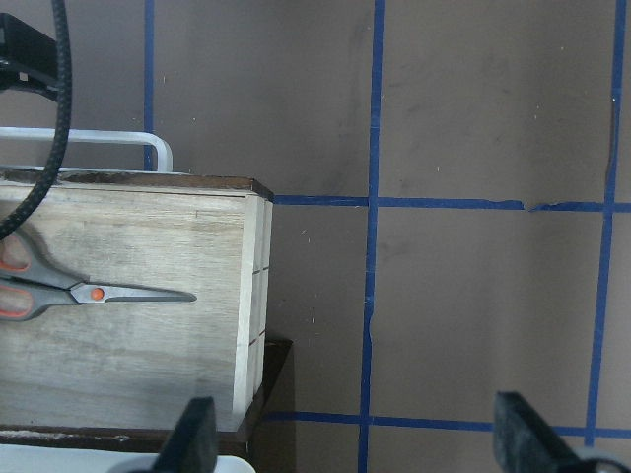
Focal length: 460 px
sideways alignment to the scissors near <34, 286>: 25 centimeters left
